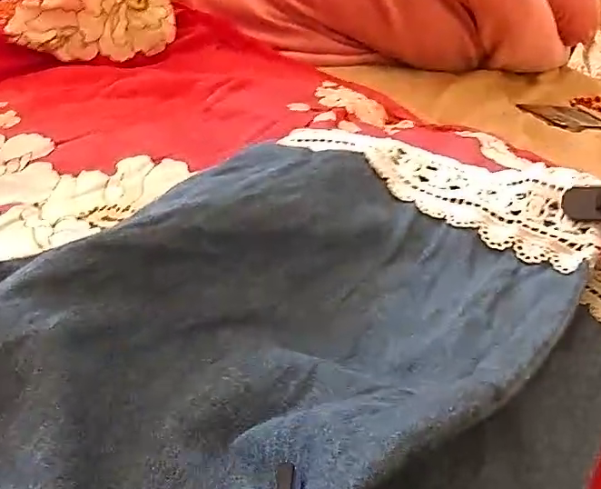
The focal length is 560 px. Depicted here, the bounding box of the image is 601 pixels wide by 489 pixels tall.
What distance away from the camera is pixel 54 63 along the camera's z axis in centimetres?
48.3

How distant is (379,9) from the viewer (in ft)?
1.904

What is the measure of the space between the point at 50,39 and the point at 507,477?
20.12 inches

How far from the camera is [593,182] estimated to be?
28.0cm

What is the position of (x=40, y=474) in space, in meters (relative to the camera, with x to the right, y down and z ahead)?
(-0.066, 0.055, 0.121)

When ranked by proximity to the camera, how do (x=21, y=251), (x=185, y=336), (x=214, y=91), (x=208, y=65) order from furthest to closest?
1. (x=208, y=65)
2. (x=214, y=91)
3. (x=21, y=251)
4. (x=185, y=336)

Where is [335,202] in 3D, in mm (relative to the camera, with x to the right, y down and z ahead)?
(15, -19, 246)

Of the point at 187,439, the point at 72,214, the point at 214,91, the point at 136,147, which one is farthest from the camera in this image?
the point at 214,91

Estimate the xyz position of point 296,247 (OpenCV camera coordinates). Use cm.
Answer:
(-0.2, 0.1, 22.0)

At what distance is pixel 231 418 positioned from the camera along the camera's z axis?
0.498 ft

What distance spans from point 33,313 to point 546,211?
0.234m

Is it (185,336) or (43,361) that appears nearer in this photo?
(43,361)

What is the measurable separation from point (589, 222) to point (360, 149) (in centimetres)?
12.6

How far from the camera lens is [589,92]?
78.8 centimetres

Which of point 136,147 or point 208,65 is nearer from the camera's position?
point 136,147

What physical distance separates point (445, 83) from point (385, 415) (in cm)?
55.6

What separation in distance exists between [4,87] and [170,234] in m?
0.365

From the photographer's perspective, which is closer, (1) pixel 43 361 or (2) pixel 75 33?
(1) pixel 43 361

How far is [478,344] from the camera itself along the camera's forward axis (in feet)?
0.630

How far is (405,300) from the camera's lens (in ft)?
0.706

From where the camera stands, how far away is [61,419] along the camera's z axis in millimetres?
135

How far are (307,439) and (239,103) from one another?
342 mm

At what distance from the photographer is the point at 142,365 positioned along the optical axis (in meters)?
0.161
